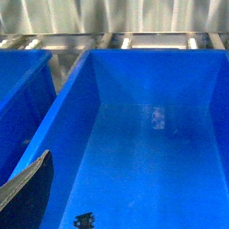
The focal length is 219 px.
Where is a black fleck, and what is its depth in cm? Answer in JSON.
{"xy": [85, 220], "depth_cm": 39.4}
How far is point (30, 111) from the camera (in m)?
0.51
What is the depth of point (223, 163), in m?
0.47
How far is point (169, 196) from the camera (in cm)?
43.0
